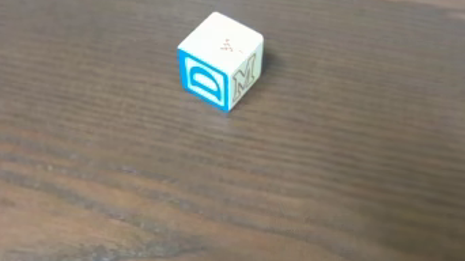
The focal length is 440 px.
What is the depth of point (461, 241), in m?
0.202
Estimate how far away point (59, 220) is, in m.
0.194
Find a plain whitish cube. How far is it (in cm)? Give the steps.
Location: (222, 48)
Edges: (183, 40), (256, 80)
Size in the image = √((256 - 183)² + (80 - 40)²) = 83 px
True size ≈ 4.1 cm
Distance = focal length × true size / size in the image = 440 × 4.1 / 83 = 21.7 cm
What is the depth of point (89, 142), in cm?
21.4
